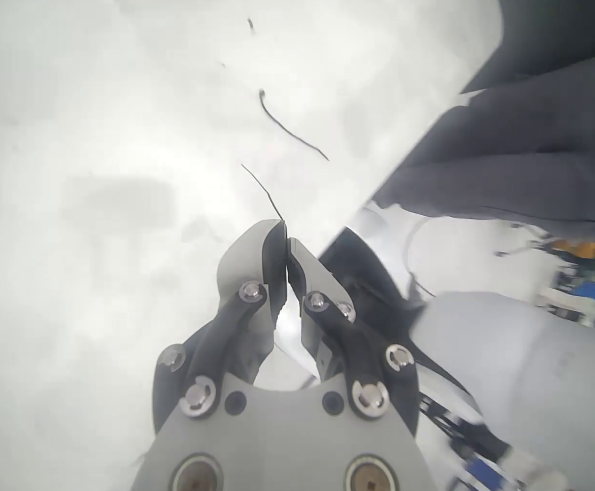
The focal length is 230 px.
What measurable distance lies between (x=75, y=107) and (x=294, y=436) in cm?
21.7

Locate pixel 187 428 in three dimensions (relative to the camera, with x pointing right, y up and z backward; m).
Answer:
(-0.026, -0.044, -0.053)

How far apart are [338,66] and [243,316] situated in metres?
0.267

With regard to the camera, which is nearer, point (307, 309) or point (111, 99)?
point (307, 309)

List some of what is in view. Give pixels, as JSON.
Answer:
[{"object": "thin black strand", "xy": [258, 181]}]

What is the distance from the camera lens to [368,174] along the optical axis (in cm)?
28.8

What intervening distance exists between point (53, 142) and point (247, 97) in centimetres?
14.5

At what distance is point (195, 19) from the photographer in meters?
0.160

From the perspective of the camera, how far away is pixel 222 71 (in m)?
0.179

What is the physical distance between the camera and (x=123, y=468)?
0.643ft

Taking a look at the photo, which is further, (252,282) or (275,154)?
(275,154)

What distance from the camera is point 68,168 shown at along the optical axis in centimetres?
14.1

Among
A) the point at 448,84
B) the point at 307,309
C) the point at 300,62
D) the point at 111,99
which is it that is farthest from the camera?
the point at 448,84

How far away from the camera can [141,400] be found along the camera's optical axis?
195mm

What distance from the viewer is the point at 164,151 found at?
0.557 feet

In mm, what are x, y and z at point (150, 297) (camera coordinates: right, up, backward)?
(-122, -43, -185)

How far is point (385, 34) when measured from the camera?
0.843ft

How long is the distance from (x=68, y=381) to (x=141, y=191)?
0.532 ft
